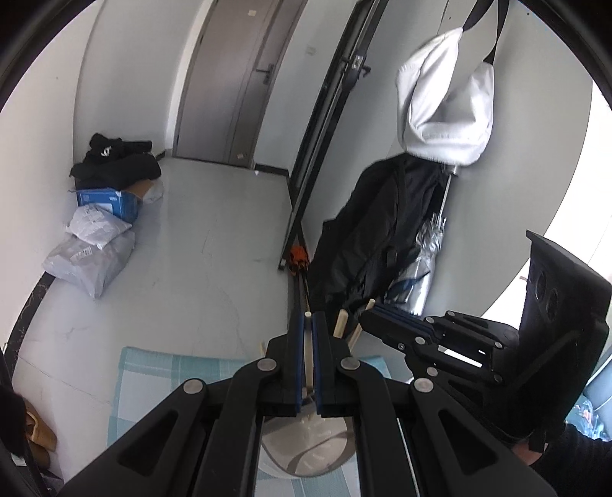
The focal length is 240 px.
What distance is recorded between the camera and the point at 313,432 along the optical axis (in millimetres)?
181

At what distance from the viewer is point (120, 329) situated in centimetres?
63.0

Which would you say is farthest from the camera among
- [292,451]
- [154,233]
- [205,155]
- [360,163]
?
[205,155]

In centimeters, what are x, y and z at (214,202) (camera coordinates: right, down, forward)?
(-62.2, -40.6, 150.8)

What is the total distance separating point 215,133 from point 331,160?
1.52m

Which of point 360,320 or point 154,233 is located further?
point 154,233

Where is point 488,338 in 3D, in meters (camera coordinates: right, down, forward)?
(0.133, 0.056, 0.127)

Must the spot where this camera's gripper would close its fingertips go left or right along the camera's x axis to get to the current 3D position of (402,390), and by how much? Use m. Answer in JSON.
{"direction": "right", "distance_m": 0.034}

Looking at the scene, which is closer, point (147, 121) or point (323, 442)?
point (323, 442)

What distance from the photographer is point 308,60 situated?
156.9cm

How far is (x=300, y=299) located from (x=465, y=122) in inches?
34.84

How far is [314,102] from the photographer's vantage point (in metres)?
1.85

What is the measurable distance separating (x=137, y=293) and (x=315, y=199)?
97.0 cm

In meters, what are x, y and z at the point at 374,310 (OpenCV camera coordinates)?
(0.050, 0.035, 0.163)

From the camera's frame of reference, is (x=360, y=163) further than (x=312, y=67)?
No

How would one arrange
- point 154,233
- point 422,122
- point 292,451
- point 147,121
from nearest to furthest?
point 292,451, point 422,122, point 154,233, point 147,121

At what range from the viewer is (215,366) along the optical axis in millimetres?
303

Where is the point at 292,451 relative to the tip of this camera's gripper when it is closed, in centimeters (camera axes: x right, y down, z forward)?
(-1.1, 13.3, 2.8)

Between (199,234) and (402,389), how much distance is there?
129.6 centimetres

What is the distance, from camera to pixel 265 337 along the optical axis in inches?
33.44

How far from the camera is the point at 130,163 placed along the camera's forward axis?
0.82 meters

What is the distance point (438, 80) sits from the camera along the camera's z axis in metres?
0.26

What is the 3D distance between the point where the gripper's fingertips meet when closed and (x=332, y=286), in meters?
0.37

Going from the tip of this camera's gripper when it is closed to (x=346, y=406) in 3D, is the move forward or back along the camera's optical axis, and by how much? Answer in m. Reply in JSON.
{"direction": "back", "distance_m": 0.064}

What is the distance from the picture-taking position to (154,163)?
1054 millimetres

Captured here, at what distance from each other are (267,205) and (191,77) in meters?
1.51

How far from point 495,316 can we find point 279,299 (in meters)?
0.85
